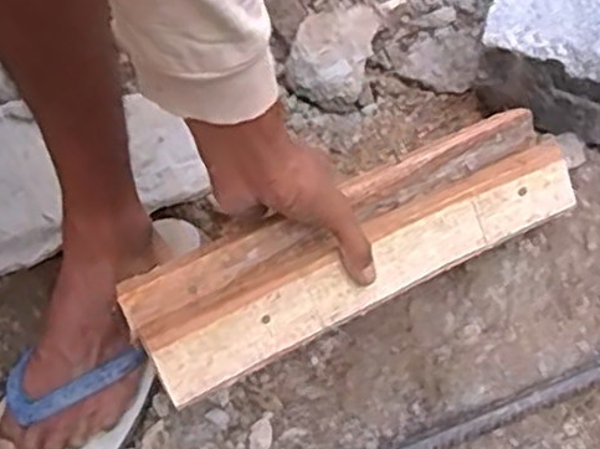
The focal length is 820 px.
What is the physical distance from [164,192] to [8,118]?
16.9 cm

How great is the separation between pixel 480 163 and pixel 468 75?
7.13 inches

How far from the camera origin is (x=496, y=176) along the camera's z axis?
2.040 ft

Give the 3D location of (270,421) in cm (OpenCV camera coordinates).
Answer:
(-2.5, 16.4, 68.2)

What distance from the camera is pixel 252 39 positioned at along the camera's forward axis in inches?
17.45

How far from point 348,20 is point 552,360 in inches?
15.26

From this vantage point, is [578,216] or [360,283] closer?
[360,283]

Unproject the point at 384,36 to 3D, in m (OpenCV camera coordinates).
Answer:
(0.088, -0.194, 0.852)

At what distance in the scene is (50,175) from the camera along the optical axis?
0.765 m

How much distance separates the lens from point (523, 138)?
649mm

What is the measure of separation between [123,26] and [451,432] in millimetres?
372

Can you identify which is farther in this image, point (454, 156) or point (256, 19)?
point (454, 156)

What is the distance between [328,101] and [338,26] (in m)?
0.077

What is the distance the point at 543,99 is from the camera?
0.694 metres

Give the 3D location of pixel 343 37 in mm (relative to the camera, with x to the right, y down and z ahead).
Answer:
(43, -181, 803)

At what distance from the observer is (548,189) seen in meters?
0.634

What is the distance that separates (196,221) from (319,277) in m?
0.222

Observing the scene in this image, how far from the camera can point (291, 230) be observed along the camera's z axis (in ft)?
1.954

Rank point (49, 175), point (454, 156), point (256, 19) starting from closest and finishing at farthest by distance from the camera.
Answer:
1. point (256, 19)
2. point (454, 156)
3. point (49, 175)

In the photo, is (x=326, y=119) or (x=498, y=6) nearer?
(x=498, y=6)

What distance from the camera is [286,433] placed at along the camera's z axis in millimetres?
676

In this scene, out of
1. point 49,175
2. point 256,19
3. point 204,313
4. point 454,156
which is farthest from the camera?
point 49,175

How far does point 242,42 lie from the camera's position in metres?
0.440
